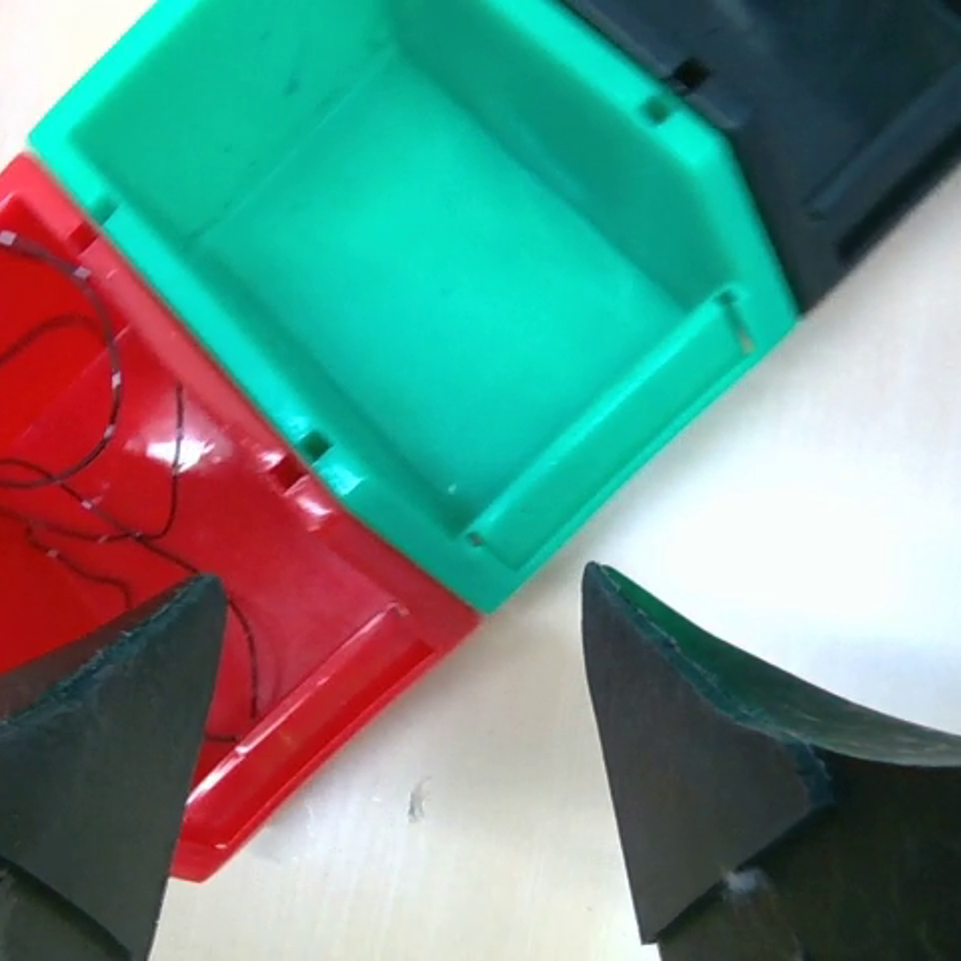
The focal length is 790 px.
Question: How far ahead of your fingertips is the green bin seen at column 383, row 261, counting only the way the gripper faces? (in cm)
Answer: 15.3 cm

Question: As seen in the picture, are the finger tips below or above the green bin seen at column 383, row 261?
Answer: Below

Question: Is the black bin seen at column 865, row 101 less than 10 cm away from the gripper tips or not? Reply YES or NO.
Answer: NO

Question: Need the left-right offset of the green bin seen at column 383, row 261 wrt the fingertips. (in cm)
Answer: Left by 0.9 cm

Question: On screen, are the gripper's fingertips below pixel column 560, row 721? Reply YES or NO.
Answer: NO

